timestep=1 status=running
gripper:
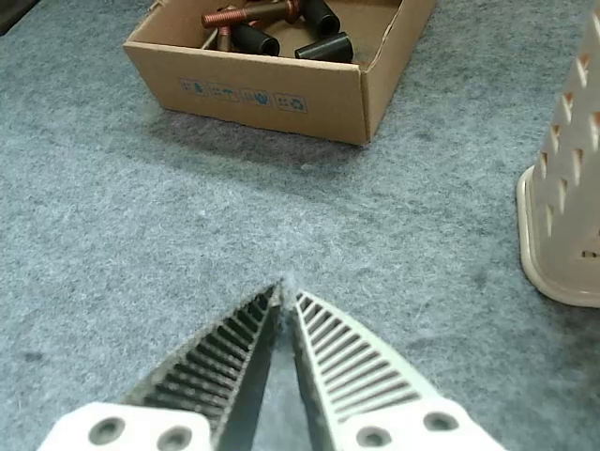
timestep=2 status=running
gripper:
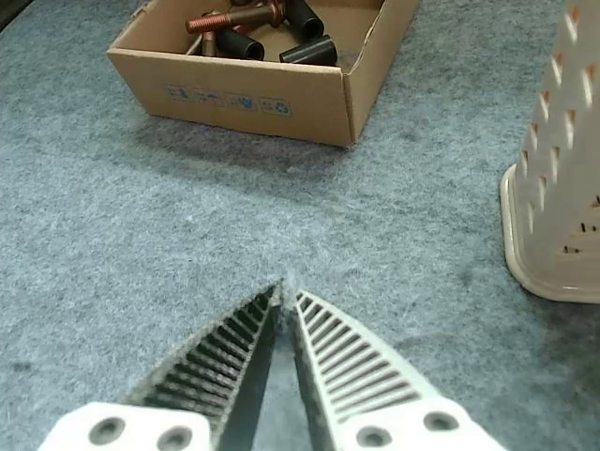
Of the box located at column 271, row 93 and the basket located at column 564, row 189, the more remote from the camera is the box.
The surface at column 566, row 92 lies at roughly 5.1 inches from the camera.
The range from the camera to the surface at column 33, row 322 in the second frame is 8.5 inches.
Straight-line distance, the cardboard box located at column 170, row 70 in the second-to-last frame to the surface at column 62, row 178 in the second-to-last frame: 3.9 inches.
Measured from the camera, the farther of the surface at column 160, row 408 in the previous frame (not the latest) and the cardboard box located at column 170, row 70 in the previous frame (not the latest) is the cardboard box located at column 170, row 70 in the previous frame (not the latest).
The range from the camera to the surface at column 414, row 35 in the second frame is 11.1 inches.
